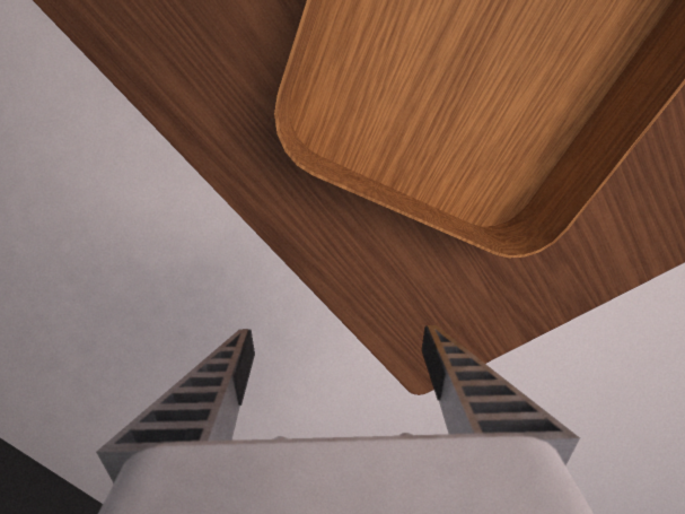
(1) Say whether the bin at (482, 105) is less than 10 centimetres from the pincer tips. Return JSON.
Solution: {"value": false}
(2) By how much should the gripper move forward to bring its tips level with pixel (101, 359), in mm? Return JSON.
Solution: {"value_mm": 180}
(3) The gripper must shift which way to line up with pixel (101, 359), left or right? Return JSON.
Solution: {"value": "left"}
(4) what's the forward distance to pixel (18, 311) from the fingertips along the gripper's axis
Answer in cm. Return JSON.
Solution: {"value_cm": 18.3}
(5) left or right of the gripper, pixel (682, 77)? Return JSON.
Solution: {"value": "right"}
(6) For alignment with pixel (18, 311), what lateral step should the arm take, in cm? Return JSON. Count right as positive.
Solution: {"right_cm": -32.9}
